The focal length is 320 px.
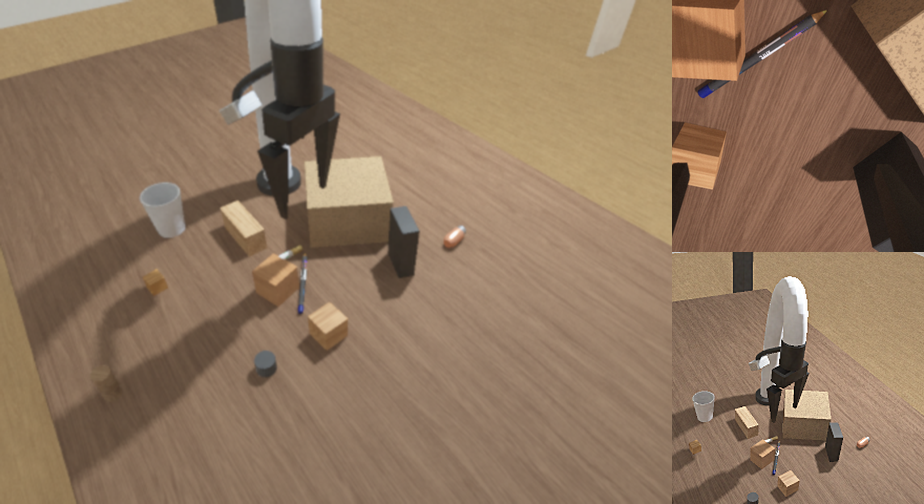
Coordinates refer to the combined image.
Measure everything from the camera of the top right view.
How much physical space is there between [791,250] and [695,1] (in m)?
0.328

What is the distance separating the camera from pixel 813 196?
362mm

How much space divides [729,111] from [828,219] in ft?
0.605

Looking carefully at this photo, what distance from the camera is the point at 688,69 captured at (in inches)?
8.70

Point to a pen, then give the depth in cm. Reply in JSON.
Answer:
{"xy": [766, 50], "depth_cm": 25.7}

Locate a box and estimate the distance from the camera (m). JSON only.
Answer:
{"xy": [914, 179], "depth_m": 0.266}

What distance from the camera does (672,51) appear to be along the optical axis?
0.701ft

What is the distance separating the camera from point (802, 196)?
36.2 cm

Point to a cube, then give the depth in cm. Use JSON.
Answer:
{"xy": [699, 153], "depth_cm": 27.4}

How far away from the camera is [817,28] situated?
25.6cm

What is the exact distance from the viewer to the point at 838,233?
0.400m

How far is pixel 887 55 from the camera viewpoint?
6.94 inches

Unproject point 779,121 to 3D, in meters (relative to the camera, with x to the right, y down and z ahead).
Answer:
(-0.019, -0.005, 0.305)

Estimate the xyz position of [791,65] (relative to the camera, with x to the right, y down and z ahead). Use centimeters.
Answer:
(-0.5, -5.2, 27.4)

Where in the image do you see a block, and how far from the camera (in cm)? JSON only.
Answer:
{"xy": [702, 38], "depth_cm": 20.9}

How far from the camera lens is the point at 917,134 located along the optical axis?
1.037 ft
